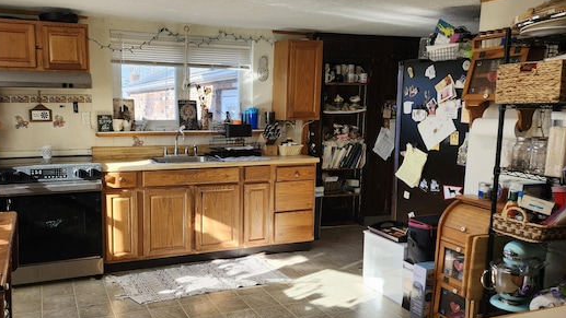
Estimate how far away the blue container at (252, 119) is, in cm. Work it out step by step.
Endpoints: (252, 107), (252, 129)
Physical span ≈ 24.0 cm
Span in the image = 129 - 107 = 22 px
Focal length ≈ 460 px
Distance = focal length · physical span / span in the image = 460 · 24.0 / 22 = 501.8 cm
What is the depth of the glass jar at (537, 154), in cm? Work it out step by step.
Endpoints: (540, 137), (536, 174)
Physical span ≈ 19.1 cm
Span in the image = √((540 - 536)² + (174 - 137)²) = 37 px
Distance = focal length · physical span / span in the image = 460 · 19.1 / 37 = 237.5 cm
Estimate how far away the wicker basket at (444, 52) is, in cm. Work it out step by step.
Endpoints: (426, 54), (458, 51)
Physical span ≈ 24.4 cm
Span in the image = √((458 - 426)² + (54 - 51)²) = 32 px
Distance = focal length · physical span / span in the image = 460 · 24.4 / 32 = 350.8 cm
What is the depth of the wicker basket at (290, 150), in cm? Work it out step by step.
Endpoints: (278, 150), (302, 148)
Physical span ≈ 25.1 cm
Span in the image = √((302 - 278)² + (150 - 148)²) = 24 px
Distance = focal length · physical span / span in the image = 460 · 25.1 / 24 = 481.1 cm
